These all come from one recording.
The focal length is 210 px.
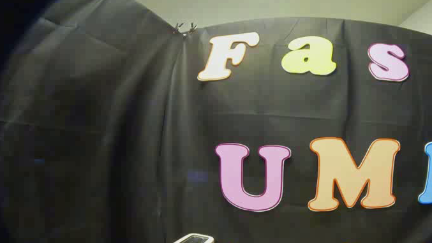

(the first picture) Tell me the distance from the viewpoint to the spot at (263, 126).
roughly 28.8 in
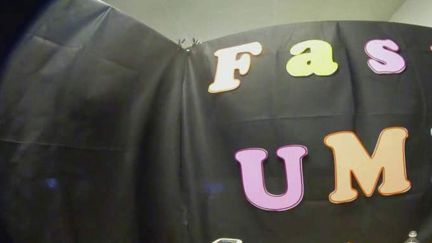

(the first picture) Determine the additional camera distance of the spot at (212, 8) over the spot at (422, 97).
roughly 24.1 in
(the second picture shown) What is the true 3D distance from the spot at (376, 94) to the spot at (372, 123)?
roughly 5.8 in
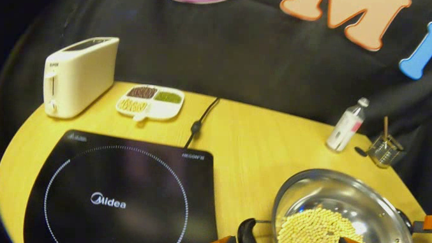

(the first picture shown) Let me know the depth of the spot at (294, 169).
roughly 25.4 in
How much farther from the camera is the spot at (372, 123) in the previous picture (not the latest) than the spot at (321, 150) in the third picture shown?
4.4 in
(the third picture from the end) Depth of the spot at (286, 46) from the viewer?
roughly 31.4 in
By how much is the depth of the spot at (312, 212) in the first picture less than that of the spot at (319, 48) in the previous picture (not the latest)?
7.3 in
